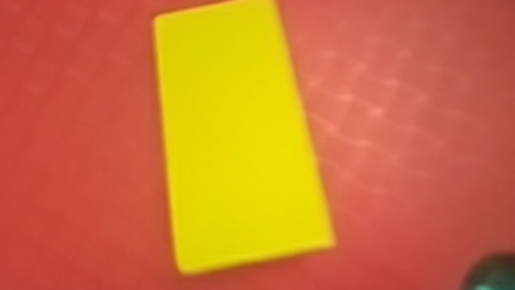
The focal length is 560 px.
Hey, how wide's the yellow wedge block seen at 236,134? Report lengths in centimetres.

3.0 centimetres.

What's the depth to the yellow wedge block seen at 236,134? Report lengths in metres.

0.115 metres.

